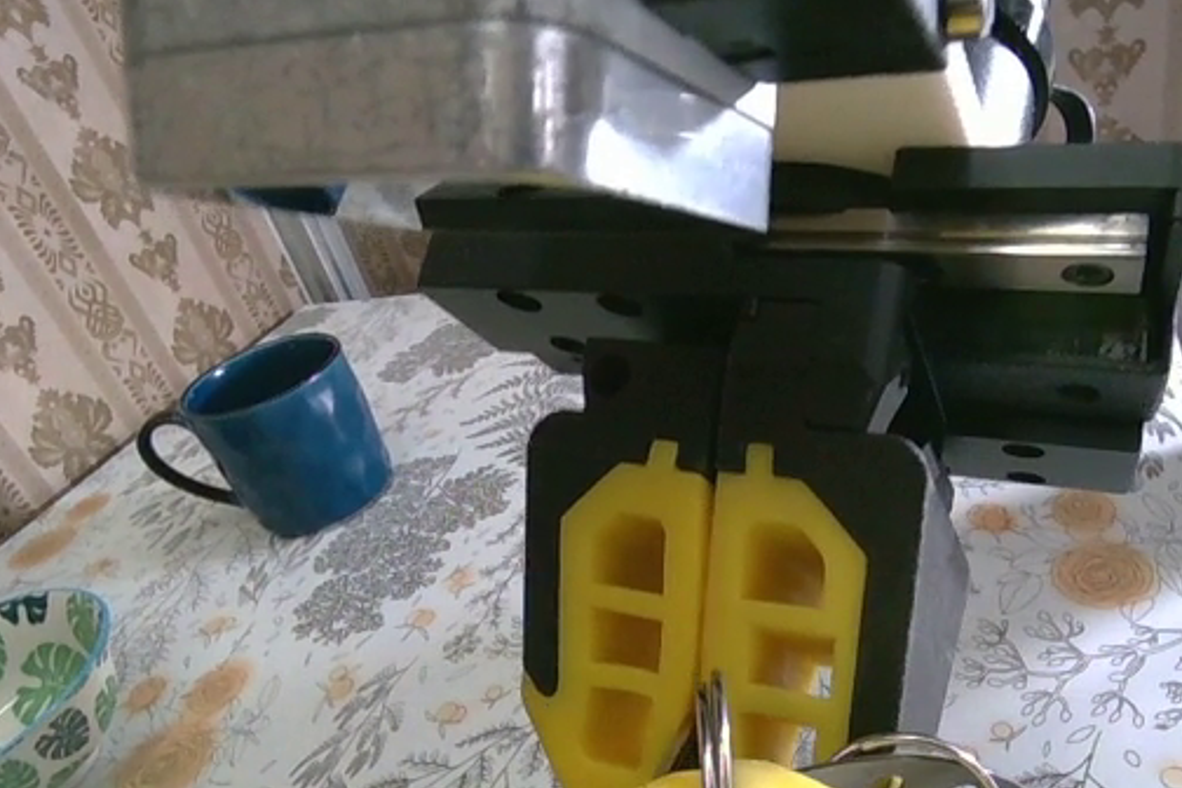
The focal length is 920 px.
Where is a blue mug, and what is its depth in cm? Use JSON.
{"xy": [280, 413], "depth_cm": 46.6}
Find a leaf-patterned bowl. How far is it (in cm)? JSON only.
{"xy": [29, 664], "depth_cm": 41.9}
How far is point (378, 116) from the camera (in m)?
0.057
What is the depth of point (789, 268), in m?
0.112
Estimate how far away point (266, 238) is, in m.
0.816
